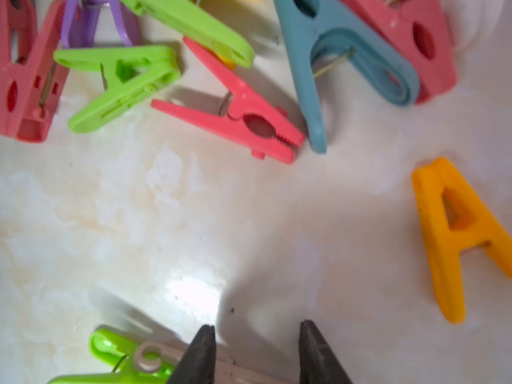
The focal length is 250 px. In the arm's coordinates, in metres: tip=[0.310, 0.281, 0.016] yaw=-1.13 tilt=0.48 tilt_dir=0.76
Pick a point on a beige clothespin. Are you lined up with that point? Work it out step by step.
Beige clothespin: pixel (256, 381)
Where the gripper would land: (263, 333)
Error right in the picture ~ -0.002 m
Error up in the picture ~ -0.016 m
Picture right, in the arm's axes = (cos(yaw), sin(yaw)) = (cos(-1.13), sin(-1.13)) = (0.427, -0.904)
Picture up, in the arm's axes = (-sin(yaw), cos(yaw)) = (0.904, 0.427)
Move = error right * picture right + error up * picture up = -0.002 * (0.427, -0.904) + (-0.016) * (0.904, 0.427) = (-0.015, -0.005) m
Goal = tip + move = (0.310, 0.281) + (-0.015, -0.005) = (0.295, 0.276) m
Distance to move = sqrt((-0.015)**2 + (-0.005)**2) = 0.016 m
Lined up (within 0.02 m)? 0.016 < 0.02, so yes
